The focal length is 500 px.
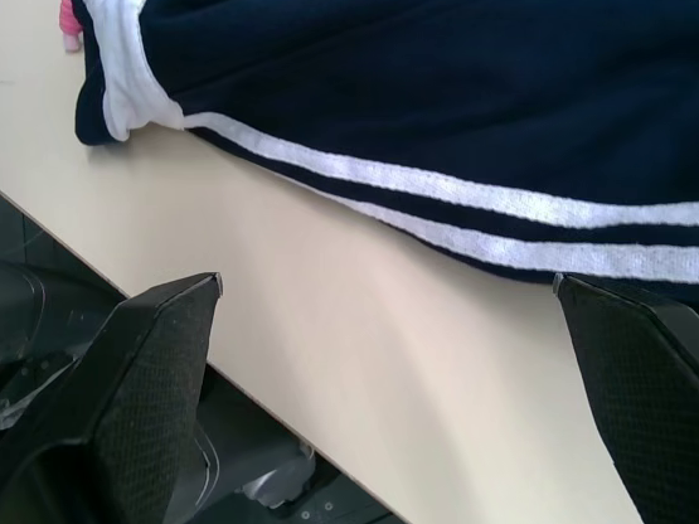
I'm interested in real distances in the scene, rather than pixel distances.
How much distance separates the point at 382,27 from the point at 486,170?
0.06m

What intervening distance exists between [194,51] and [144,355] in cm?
15.6

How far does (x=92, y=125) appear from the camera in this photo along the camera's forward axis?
0.23 metres

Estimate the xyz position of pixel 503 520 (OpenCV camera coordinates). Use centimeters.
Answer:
(5.3, 8.9, 17.3)

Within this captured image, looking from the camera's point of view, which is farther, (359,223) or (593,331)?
(359,223)

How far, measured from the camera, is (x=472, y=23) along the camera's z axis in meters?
0.15

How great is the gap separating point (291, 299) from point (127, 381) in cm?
15.5

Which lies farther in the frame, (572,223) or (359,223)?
(359,223)

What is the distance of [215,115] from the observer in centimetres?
20.9

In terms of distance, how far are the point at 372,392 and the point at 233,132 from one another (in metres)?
0.12

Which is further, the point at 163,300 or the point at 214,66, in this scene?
the point at 214,66

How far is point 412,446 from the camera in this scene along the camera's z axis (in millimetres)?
189

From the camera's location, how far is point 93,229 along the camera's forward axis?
24.9 centimetres

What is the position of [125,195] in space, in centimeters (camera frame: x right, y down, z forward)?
(-11.5, -3.4, 25.3)

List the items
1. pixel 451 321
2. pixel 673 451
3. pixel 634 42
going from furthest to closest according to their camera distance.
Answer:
pixel 451 321, pixel 634 42, pixel 673 451

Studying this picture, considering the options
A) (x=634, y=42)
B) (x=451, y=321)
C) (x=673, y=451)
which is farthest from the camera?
(x=451, y=321)

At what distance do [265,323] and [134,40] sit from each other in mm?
126

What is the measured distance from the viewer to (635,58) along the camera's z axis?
0.14 meters

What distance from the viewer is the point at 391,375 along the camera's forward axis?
0.20 metres

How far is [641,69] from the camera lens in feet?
0.48

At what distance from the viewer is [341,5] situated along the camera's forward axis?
161 mm

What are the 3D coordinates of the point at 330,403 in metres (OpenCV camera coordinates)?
(-0.008, 0.056, 0.200)

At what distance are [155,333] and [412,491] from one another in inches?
5.72
